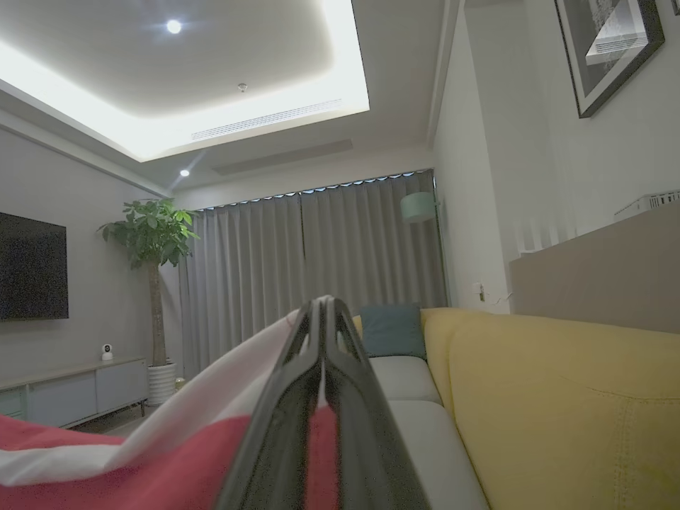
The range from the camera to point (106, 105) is 282cm.
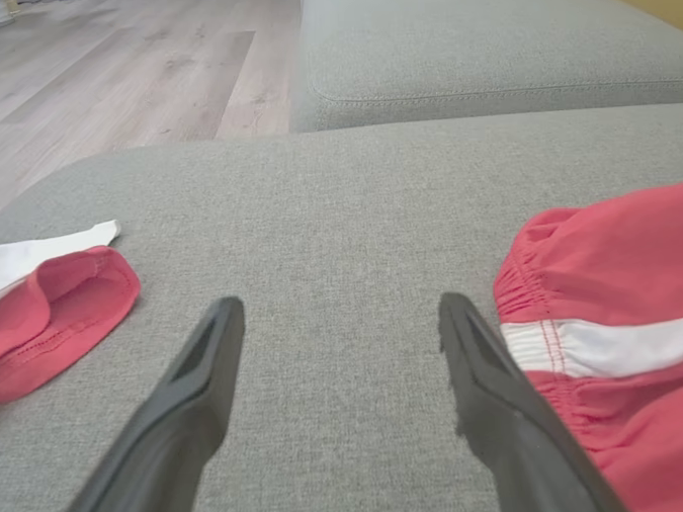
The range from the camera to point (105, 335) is 23cm.
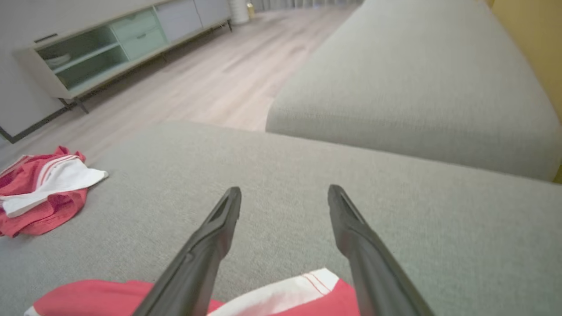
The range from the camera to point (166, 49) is 202cm.
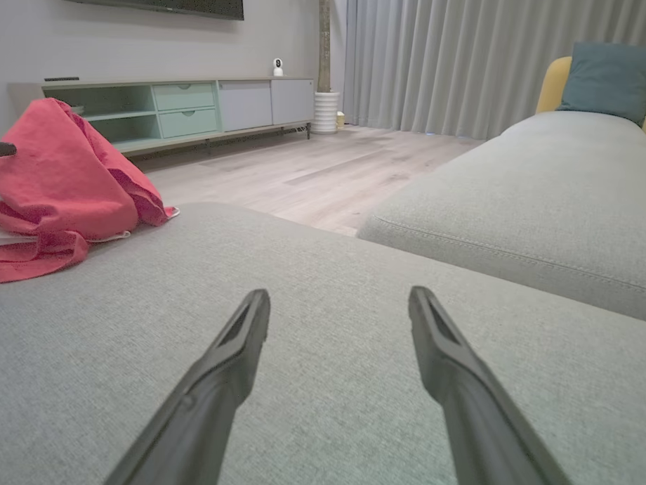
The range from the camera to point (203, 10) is 241cm.
